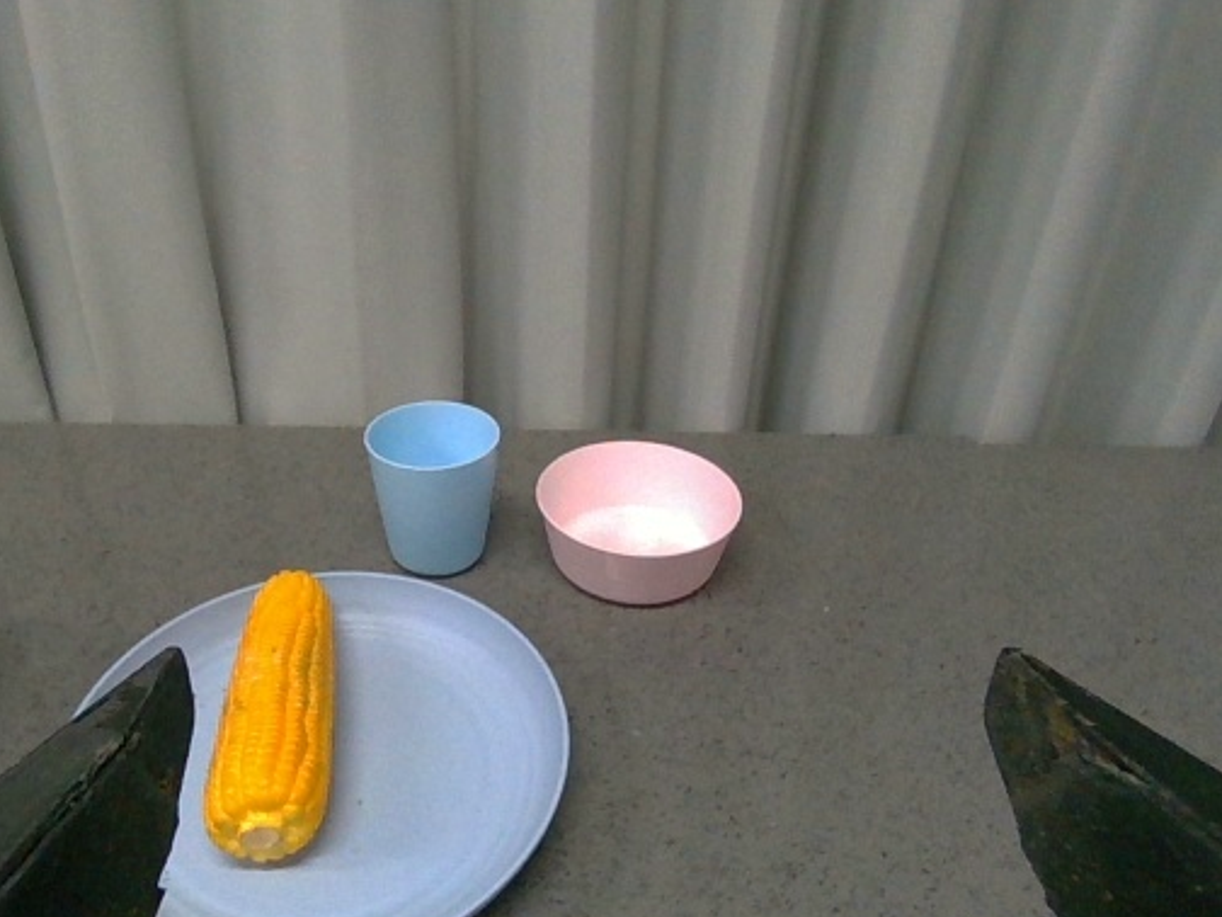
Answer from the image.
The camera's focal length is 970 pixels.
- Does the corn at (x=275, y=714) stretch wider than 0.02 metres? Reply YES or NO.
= YES
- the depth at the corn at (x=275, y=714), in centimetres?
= 40.5
